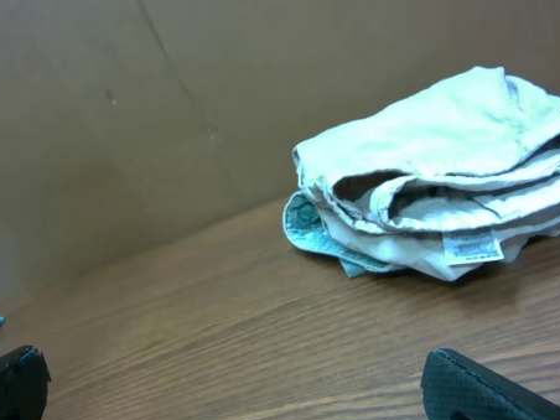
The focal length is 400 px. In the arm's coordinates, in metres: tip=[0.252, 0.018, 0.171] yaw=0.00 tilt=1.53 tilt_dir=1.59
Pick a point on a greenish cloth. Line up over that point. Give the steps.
Greenish cloth: pixel (306, 223)
Spot straight below the gripper: below the image
Error right in the image ≈ 0.017 m
Error up in the image ≈ 0.364 m
Image right, in the arm's axes = (cos(yaw), sin(yaw)) = (cos(0.00), sin(0.00)) = (1.000, 0.000)
Image up, in the arm's axes = (-sin(yaw), cos(yaw)) = (0.000, 1.000)
Move = error right * image right + error up * image up = 0.017 * (1.000, 0.000) + 0.364 * (0.000, 1.000) = (0.017, 0.364) m
Target = tip + move = (0.252, 0.018) + (0.017, 0.364) = (0.269, 0.382) m
Length of the move = sqrt(0.017^2 + 0.364^2) = 0.364 m
Already lined up (within 0.02 m)? 0.364 >= 0.02, so no
